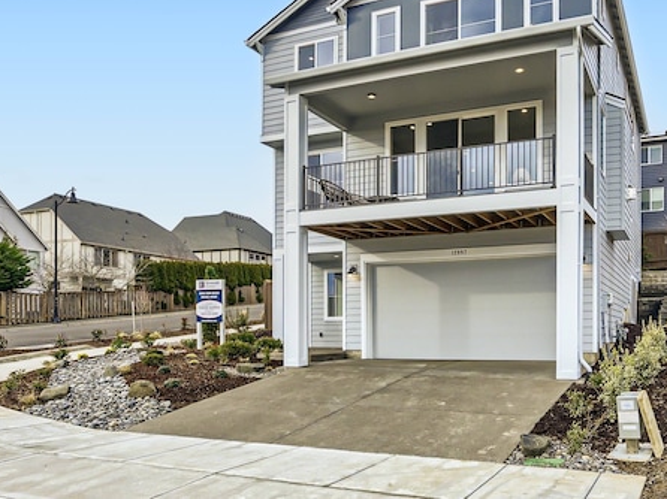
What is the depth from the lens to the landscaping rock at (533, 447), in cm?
818.0
